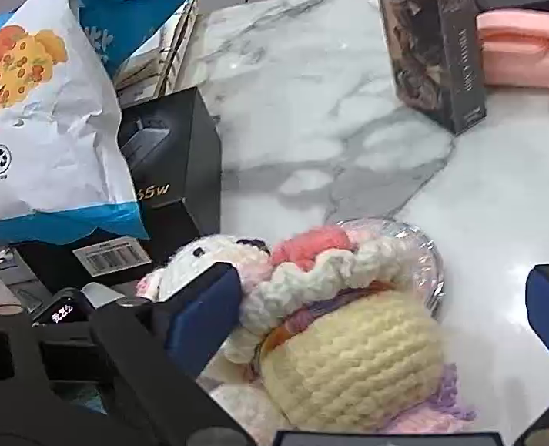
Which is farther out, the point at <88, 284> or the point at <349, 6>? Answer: the point at <349, 6>
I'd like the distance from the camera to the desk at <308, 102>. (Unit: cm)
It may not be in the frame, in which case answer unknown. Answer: about 36.2cm
